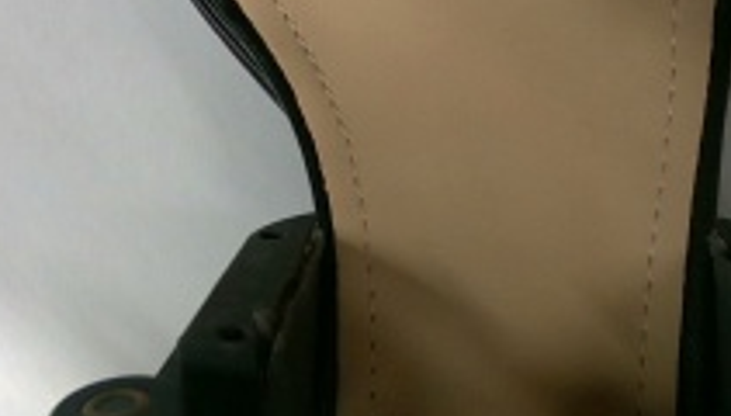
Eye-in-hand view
Which one is more distant from the lens: the spot at pixel [715, 334] or the spot at pixel [102, 19]?
Answer: The spot at pixel [102, 19] is the farther one.
Which one is more distant from the lens: the spot at pixel [583, 95] or the spot at pixel [171, 331]?
Answer: The spot at pixel [171, 331] is the farther one.
Which one is more distant from the lens: the spot at pixel [116, 164] or the spot at pixel [569, 279]?
Answer: The spot at pixel [116, 164] is the farther one.
How far off is the spot at pixel [493, 199] from whoever took this picture (m)? A rough figure will do.
Answer: I'd say 0.09 metres.
Any idea how far the spot at pixel [583, 95] is from the spot at pixel [171, 331] (m)? A rough figure will do.
Answer: Straight line: 0.10 metres.
If I drew a straight line from the spot at pixel [569, 279] to the spot at pixel [116, 164], how long would it be (m)? A rough figure will do.
Answer: Straight line: 0.10 metres.
